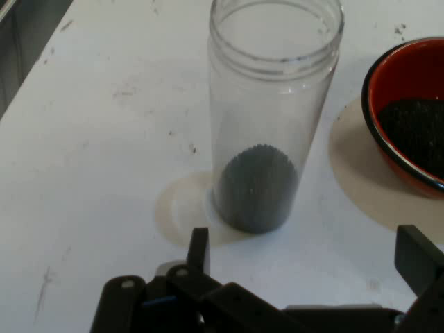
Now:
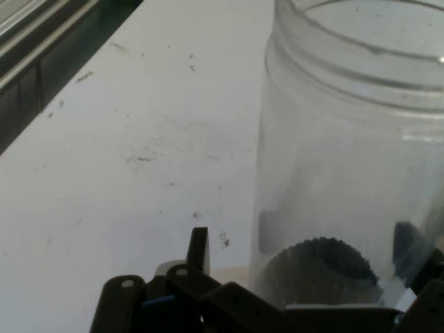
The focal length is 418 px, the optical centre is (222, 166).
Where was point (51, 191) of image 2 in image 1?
[60, 122]
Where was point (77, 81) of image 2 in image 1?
[61, 30]
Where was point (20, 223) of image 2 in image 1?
[43, 148]
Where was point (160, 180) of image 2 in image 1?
[141, 109]
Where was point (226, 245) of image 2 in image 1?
[194, 153]
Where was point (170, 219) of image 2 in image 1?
[152, 137]
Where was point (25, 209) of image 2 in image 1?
[44, 137]
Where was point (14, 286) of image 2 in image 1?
[49, 190]
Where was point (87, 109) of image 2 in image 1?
[74, 55]
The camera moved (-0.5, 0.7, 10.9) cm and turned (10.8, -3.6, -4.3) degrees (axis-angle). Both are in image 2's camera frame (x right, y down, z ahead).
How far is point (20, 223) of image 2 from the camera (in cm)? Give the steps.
Match in image 1: (43, 148)
Lens distortion: small
Corrected for the turn = (43, 148) rotated by (-10.8, 3.6, 4.3) degrees = (71, 214)
Parallax in x = 71 - 20 = 51 px
Pixels from centre = 71 - 222 = -151 px
Depth = (focal length * move right - pixels from centre * move ahead) / parallax = (418 * (-0.5) - (-151) * 10.9) / 51 = (-209 - (-1645.9)) / 51 = 1436.9 / 51 = 28.2 cm
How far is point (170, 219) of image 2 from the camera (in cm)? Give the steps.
Match in image 1: (152, 137)
Lens distortion: small
Corrected for the turn = (152, 137) rotated by (-10.8, 3.6, 4.3) degrees = (178, 212)
Parallax in x = 178 - 170 = 8 px, too small to triangulate
Estimated depth ≈ 27.5 cm
